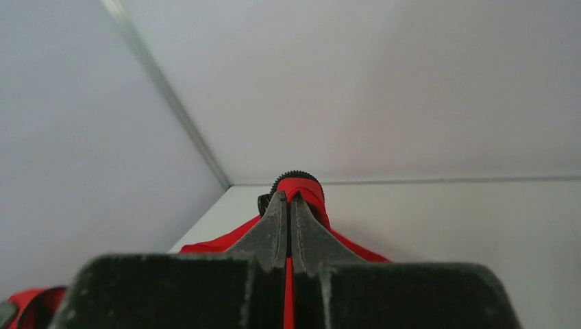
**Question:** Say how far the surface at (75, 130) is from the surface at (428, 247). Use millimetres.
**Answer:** 854 mm

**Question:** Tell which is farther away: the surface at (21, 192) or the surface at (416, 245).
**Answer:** The surface at (21, 192)

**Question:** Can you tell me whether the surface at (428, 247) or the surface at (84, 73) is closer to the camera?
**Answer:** The surface at (428, 247)

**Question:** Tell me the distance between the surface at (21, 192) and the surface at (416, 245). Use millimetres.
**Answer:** 849 mm

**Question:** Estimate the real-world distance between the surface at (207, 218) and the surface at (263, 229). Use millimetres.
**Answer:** 893 mm

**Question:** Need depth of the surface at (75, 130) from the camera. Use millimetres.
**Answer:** 746 mm

